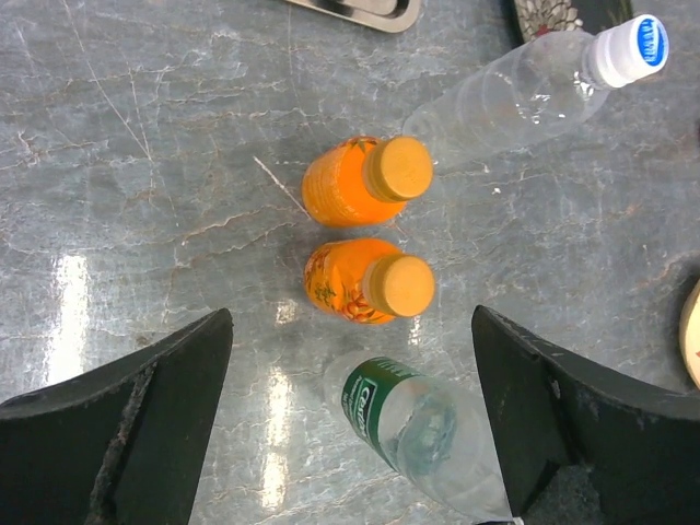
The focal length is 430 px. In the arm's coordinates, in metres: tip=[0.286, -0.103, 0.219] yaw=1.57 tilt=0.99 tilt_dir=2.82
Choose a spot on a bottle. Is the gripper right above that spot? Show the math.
Bottle: at (358, 185)
Going straight down, the gripper lands at: (239, 295)
Error right in the picture ≈ 0.059 m
Error up in the picture ≈ 0.075 m
Picture right, in the arm's axes = (cos(yaw), sin(yaw)) = (cos(1.57), sin(1.57)) = (0.001, 1.000)
Picture up, in the arm's axes = (-sin(yaw), cos(yaw)) = (-1.000, 0.001)
Move = error right × picture right + error up × picture up = 0.059 × (0.001, 1.000) + 0.075 × (-1.000, 0.001) = (-0.075, 0.059) m
Target = tip + move = (0.286, -0.103) + (-0.075, 0.059) = (0.211, -0.044) m
Length of the move = √((-0.075)² + 0.059²) = 0.095 m
Lined up (within 0.02 m)? 0.095 ≥ 0.02, so no
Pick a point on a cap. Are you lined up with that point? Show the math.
Cap: at (399, 164)
Going straight down, the gripper lands at: (239, 295)
Error right in the picture ≈ 0.073 m
Error up in the picture ≈ 0.083 m
Picture right, in the arm's axes = (cos(yaw), sin(yaw)) = (cos(1.57), sin(1.57)) = (0.001, 1.000)
Picture up, in the arm's axes = (-sin(yaw), cos(yaw)) = (-1.000, 0.001)
Move = error right × picture right + error up × picture up = 0.073 × (0.001, 1.000) + 0.083 × (-1.000, 0.001) = (-0.083, 0.073) m
Target = tip + move = (0.286, -0.103) + (-0.083, 0.073) = (0.203, -0.030) m
Length of the move = √((-0.083)² + 0.073²) = 0.111 m
Lined up (within 0.02 m)? 0.111 ≥ 0.02, so no
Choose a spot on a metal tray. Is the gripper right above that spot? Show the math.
Metal tray: at (385, 15)
Going straight down, the gripper lands at: (239, 295)
Error right in the picture ≈ 0.125 m
Error up in the picture ≈ 0.253 m
Picture right, in the arm's axes = (cos(yaw), sin(yaw)) = (cos(1.57), sin(1.57)) = (0.001, 1.000)
Picture up, in the arm's axes = (-sin(yaw), cos(yaw)) = (-1.000, 0.001)
Move = error right × picture right + error up × picture up = 0.125 × (0.001, 1.000) + 0.253 × (-1.000, 0.001) = (-0.253, 0.125) m
Target = tip + move = (0.286, -0.103) + (-0.253, 0.125) = (0.033, 0.022) m
Length of the move = √((-0.253)² + 0.125²) = 0.282 m
Lined up (within 0.02 m)? 0.282 ≥ 0.02, so no
